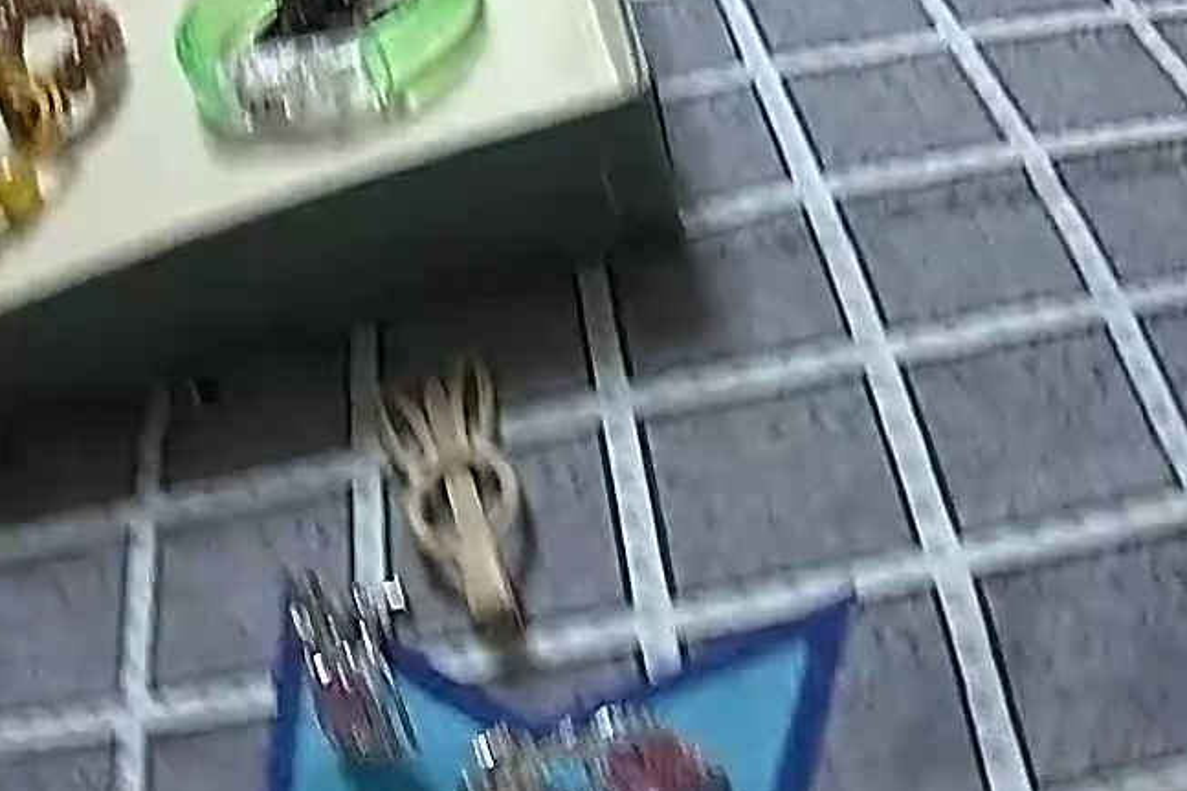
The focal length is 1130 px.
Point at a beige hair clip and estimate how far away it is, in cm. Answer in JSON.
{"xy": [439, 424], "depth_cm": 18.8}
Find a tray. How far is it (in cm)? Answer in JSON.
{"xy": [173, 241], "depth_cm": 17.9}
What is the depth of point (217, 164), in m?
0.240
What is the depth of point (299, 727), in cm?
16.8
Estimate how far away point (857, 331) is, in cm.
17.8
